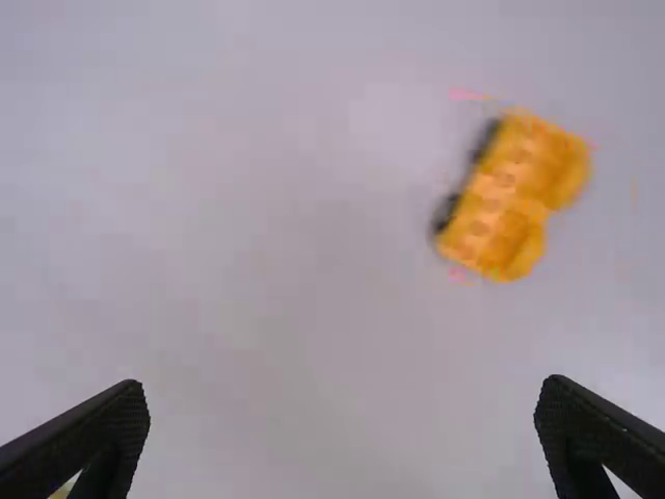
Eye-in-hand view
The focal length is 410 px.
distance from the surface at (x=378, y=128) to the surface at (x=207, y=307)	16.7 cm
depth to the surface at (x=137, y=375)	29.6 cm
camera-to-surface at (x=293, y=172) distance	26.3 cm
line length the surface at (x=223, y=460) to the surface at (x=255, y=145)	23.2 cm
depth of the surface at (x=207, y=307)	28.3 cm
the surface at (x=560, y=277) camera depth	26.4 cm
